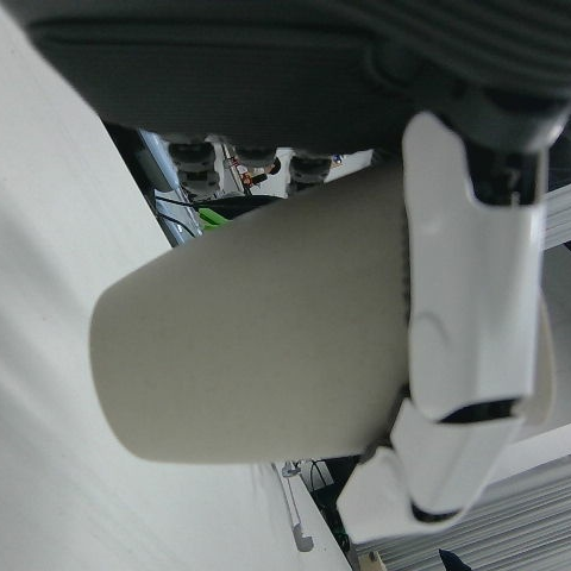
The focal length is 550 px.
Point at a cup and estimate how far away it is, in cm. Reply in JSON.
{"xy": [264, 358], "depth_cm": 11.2}
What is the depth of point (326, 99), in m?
0.084
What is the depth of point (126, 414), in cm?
12.9
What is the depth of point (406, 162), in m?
0.081
